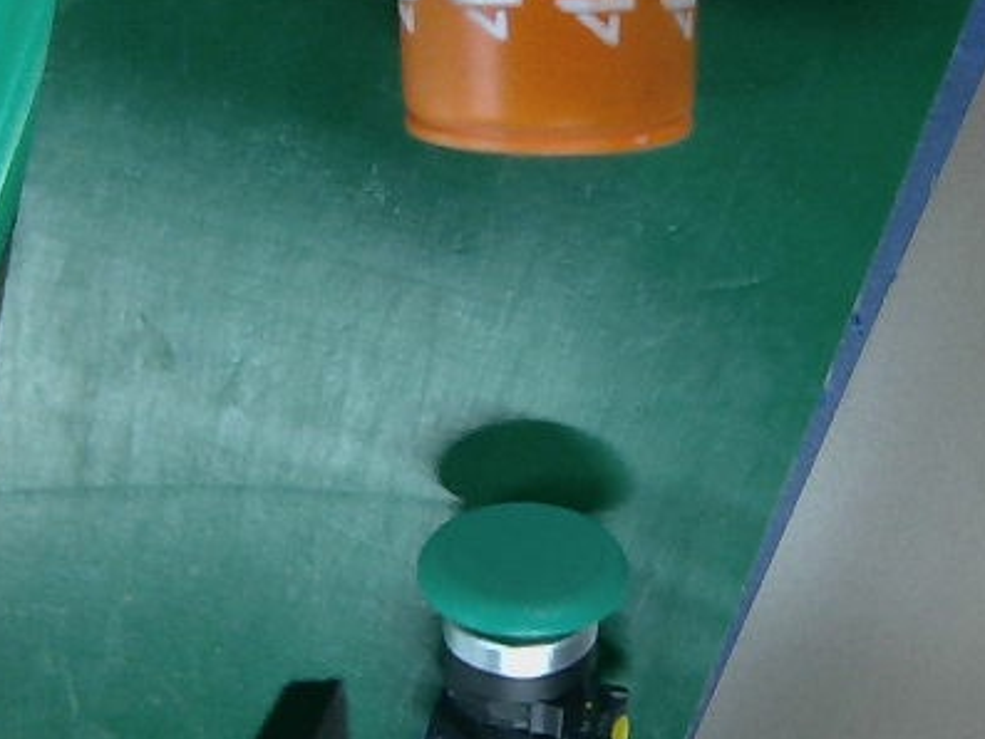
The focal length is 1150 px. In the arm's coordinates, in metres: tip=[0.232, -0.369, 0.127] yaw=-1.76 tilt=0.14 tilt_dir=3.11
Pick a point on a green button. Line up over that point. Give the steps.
Green button: pixel (519, 569)
Going straight down, the gripper lands at: (659, 499)
Offset right in the image ≈ -0.026 m
Offset up in the image ≈ -0.006 m
Image right, in the arm's axes = (cos(yaw), sin(yaw)) = (cos(-1.76), sin(-1.76)) = (-0.188, -0.982)
Image up, in the arm's axes = (-sin(yaw), cos(yaw)) = (0.982, -0.188)
Move = offset right × image right + offset up × image up = -0.026 × (-0.188, -0.982) + (-0.006) × (0.982, -0.188) = (-0.001, 0.027) m
New position = tip + move = (0.232, -0.369) + (-0.001, 0.027) = (0.231, -0.342) m
Length of the move = √((-0.001)² + 0.027²) = 0.027 m
Lined up to begin with (within 0.02 m)? 0.027 ≥ 0.02, so no
